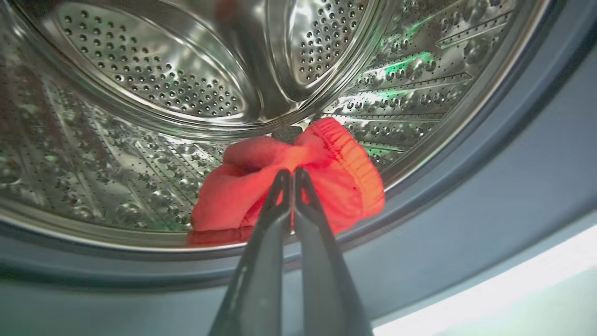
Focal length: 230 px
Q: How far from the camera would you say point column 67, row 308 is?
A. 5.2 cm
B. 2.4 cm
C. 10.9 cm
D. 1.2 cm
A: C.
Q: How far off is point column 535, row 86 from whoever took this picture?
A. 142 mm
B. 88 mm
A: A.
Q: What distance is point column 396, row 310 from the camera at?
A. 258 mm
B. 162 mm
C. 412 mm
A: B.
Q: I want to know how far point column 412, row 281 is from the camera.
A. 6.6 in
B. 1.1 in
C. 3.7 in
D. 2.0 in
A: A.
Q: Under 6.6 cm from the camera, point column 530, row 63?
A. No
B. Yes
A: A.
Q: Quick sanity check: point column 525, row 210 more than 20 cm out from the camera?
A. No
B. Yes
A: A.
